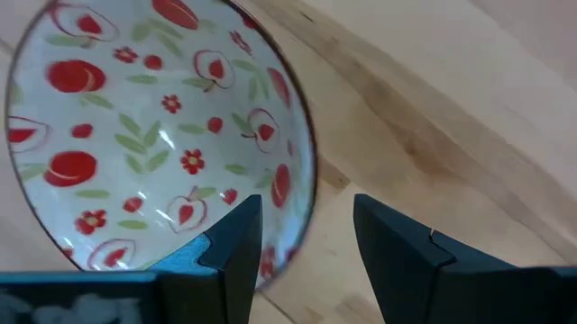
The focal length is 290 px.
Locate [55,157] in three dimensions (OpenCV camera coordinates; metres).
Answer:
(-0.103, -0.001, 0.129)

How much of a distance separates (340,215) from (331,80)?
0.224ft

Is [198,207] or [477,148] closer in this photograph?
[477,148]

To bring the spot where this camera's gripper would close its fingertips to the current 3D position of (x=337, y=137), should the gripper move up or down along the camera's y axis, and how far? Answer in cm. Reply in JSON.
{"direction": "up", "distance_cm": 3.0}

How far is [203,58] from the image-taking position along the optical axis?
139 mm

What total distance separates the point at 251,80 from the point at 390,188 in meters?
0.085

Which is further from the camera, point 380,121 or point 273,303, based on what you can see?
point 273,303

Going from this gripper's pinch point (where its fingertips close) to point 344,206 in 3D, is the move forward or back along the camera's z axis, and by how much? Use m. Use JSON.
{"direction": "forward", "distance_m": 0.042}

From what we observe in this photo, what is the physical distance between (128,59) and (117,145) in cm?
4.1

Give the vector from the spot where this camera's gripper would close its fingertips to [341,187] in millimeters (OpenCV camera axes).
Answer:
(17, -5, 40)

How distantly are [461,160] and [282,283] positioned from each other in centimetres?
11.5

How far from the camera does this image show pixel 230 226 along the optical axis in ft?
0.254

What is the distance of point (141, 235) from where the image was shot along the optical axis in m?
0.141

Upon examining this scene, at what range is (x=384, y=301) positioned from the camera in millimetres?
84

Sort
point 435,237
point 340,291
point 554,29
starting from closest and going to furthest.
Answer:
point 435,237
point 554,29
point 340,291

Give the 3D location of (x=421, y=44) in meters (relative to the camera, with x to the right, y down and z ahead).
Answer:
(0.058, -0.051, 0.127)

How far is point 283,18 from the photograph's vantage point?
13.7 centimetres

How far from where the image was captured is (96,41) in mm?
128

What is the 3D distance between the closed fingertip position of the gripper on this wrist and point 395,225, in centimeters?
3.5

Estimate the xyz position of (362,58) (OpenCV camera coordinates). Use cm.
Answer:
(3.4, -4.6, 13.4)

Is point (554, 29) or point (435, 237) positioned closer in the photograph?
point (435, 237)

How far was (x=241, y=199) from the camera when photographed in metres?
0.151

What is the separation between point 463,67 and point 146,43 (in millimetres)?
142

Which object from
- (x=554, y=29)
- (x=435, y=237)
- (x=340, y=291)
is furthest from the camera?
(x=340, y=291)

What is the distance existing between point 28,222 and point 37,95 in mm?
133

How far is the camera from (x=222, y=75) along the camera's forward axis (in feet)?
0.463

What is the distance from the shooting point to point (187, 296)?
4.1cm
